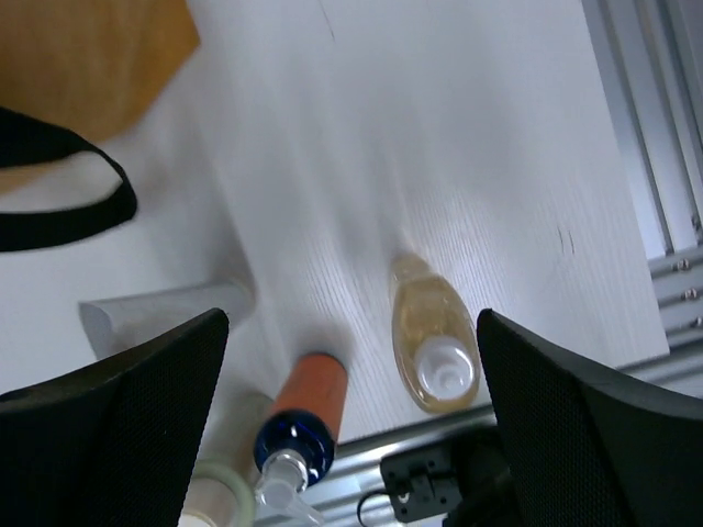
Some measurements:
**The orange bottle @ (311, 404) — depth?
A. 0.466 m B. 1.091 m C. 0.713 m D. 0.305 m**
D

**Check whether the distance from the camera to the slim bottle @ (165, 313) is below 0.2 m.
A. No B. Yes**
A

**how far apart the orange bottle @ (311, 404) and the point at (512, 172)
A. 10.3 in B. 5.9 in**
A

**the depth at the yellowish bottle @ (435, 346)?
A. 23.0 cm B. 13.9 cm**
A

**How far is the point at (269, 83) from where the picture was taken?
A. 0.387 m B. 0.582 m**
A

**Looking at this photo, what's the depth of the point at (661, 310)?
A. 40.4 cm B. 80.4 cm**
A

